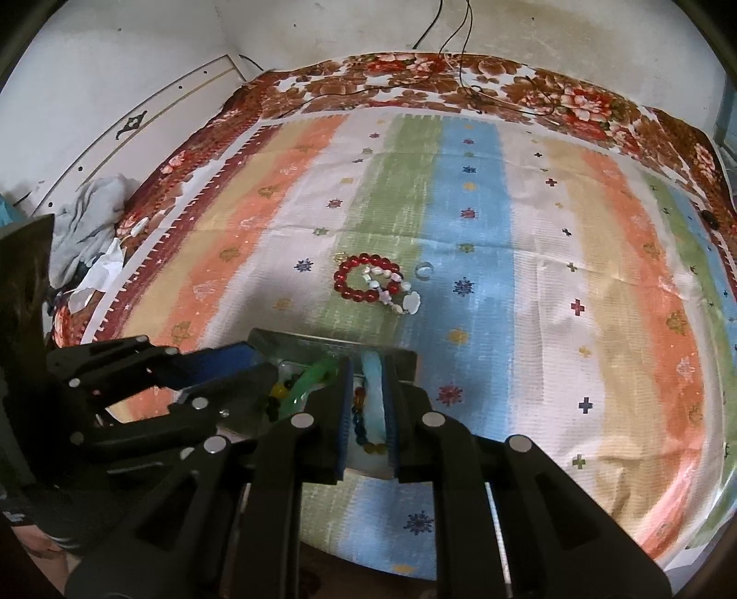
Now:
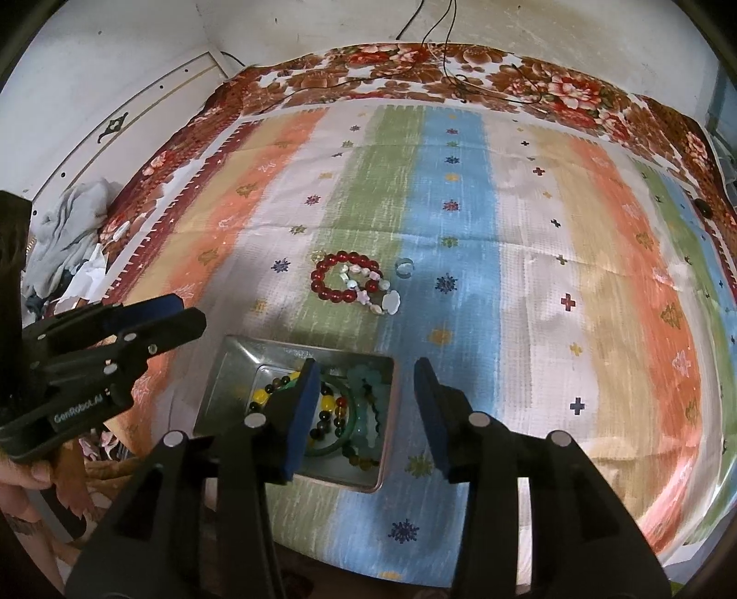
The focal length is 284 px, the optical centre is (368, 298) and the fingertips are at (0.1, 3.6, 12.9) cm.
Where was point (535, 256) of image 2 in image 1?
[547, 263]
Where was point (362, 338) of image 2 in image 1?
[383, 336]
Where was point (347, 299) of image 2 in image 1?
[369, 299]
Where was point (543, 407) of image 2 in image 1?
[554, 405]
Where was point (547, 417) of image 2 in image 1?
[558, 415]
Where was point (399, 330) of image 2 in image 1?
[418, 329]
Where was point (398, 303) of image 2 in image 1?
[418, 304]
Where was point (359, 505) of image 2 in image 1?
[376, 497]
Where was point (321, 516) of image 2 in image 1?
[338, 508]
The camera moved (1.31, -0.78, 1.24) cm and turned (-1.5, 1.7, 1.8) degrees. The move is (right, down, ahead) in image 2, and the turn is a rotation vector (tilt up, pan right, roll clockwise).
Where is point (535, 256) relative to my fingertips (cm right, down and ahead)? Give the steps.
Same point in image 1: (547, 263)
Lens distortion: too large to triangulate
Depth by eye ≈ 28.4 cm
Right of the camera ≈ 19.1 cm
Down from the camera ≈ -4.8 cm
From the fingertips = (right, down, depth) - fingertips = (19.1, -4.8, 28.4) - (0.1, 3.6, 12.9) = (19.0, -8.4, 15.5) cm
Between the fingers? no
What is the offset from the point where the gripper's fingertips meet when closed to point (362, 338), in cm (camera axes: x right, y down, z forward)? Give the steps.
Same point in image 1: (383, 336)
Lens distortion: small
Corrected for the turn = (383, 336) rotated by (1.5, -1.7, -1.8) degrees = (376, 328)
Parallax in x = 376 - 362 = 14 px
Pixels from centre = 376 - 368 = 8 px
Depth = (focal length × move right - pixels from centre × move ahead) / parallax = (284 × 1.31 - 8 × 1.24) / 14 = (372.04 - 9.92) / 14 = 362.12 / 14 = 25.9 cm
Right of the camera = (x - centre x) × depth / focal length = (362 - 368) × 25.9 / 284 = -0.5 cm
Down from the camera = (y - centre y) × depth / focal length = (338 - 298) × 25.9 / 284 = 3.6 cm
From the fingertips = (right, down, depth) - fingertips = (-0.5, 3.6, 25.9) - (0.1, 3.6, 12.9) = (-0.6, 0.0, 13.0) cm
Between the fingers? no
